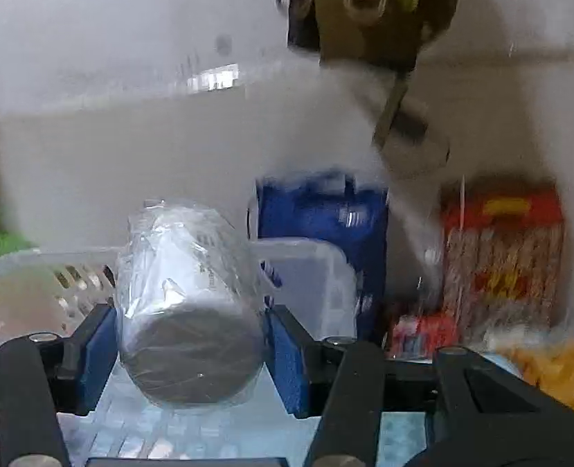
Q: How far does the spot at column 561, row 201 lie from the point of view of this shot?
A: 94.8 centimetres
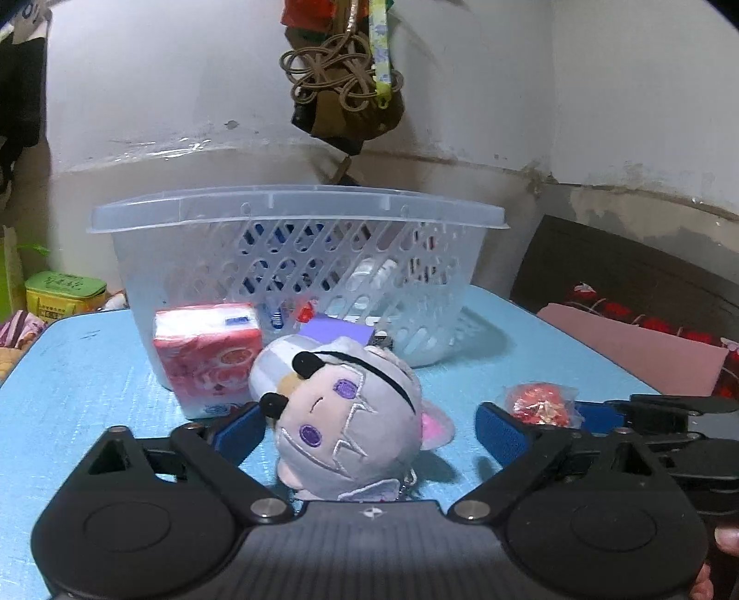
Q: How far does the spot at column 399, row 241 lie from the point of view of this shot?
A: 20.4 centimetres
